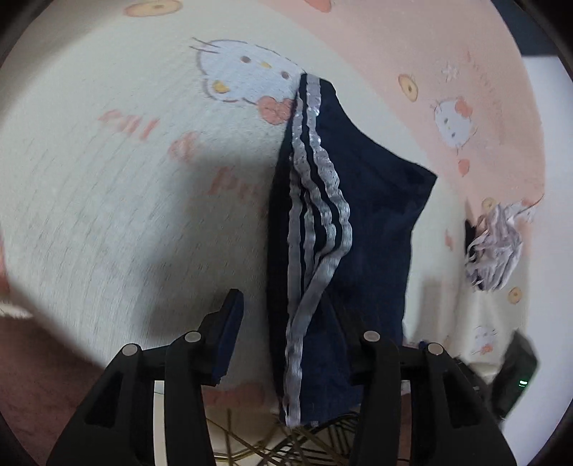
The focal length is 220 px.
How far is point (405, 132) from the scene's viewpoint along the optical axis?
0.33 m

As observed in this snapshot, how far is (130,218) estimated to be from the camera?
11.5cm

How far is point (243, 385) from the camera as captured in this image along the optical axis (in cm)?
13.1

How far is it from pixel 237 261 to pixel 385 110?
1.149 ft

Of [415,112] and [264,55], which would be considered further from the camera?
[415,112]

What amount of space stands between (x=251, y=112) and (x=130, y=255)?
14.9cm

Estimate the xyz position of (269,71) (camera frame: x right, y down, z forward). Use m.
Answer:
(-0.014, -0.180, 0.187)

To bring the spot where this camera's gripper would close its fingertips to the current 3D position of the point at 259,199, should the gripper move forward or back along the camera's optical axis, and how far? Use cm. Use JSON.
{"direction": "forward", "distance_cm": 3.0}

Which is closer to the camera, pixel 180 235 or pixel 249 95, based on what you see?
pixel 180 235

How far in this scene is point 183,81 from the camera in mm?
141

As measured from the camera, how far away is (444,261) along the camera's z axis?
33.3 cm

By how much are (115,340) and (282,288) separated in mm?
117

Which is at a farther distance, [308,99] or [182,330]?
[308,99]

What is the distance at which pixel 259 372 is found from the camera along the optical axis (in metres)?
0.14

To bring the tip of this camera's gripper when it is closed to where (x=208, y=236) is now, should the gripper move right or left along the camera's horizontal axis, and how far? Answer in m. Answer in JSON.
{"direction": "left", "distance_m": 0.048}

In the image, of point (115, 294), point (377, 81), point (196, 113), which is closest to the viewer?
point (115, 294)

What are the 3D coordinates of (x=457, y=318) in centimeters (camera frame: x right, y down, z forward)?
(40.5, 18.1, 36.8)

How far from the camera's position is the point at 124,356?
0.06 meters

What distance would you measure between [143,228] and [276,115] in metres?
0.15

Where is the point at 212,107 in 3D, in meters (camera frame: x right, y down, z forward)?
(-0.058, -0.110, 0.153)

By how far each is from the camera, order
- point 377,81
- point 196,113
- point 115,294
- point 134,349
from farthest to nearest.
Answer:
point 377,81
point 196,113
point 115,294
point 134,349

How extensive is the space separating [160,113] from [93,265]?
11.9 centimetres

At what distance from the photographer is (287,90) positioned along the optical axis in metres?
0.20

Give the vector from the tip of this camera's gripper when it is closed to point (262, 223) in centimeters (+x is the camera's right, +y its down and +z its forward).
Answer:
(-1.5, -4.7, 2.8)

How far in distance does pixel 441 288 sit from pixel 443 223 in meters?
0.13

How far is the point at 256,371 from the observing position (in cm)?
13.8

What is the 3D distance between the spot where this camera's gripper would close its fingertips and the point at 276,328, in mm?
29
